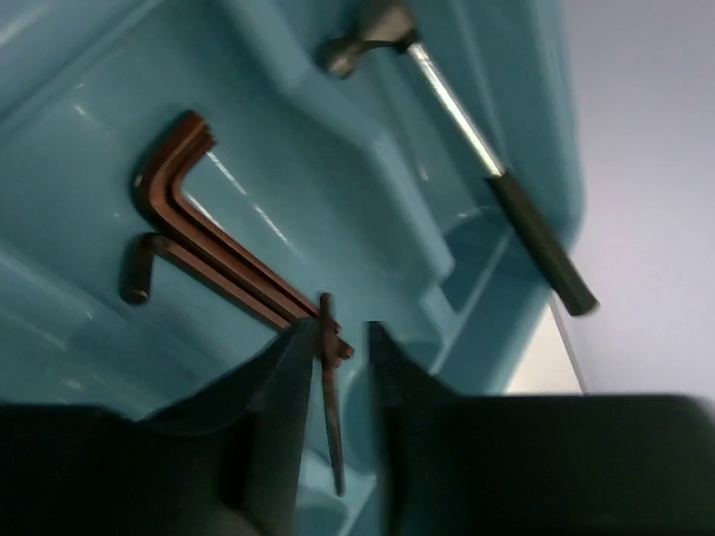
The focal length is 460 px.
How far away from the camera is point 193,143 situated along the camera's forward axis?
18.4 centimetres

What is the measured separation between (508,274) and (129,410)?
248 mm

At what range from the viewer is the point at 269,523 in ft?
0.278

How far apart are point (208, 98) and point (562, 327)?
0.619 meters

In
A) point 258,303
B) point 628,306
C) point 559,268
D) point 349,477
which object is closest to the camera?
point 258,303

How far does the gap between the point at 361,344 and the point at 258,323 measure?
0.088 m

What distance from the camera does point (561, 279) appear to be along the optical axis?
0.984 ft

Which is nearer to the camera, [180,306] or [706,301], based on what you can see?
[180,306]

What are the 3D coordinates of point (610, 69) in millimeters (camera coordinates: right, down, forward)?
(176, -138, 319)

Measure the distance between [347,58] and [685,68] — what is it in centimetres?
22.3

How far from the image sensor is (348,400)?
0.307m

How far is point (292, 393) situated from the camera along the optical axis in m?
0.110

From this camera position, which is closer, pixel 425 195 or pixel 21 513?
pixel 21 513

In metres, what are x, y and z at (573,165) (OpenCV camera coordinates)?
(0.142, -0.067, 0.301)

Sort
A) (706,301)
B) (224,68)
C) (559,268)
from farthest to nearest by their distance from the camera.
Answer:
(706,301) > (559,268) > (224,68)

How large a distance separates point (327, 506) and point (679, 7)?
35.7cm

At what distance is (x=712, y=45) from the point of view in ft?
0.901

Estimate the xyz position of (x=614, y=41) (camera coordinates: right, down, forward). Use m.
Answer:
(0.169, -0.149, 0.302)

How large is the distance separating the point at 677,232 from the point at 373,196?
35.2 cm

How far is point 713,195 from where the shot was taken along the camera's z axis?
1.187 ft

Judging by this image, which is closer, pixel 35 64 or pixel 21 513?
pixel 21 513

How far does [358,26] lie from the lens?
9.02 inches

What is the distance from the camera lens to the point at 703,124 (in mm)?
317
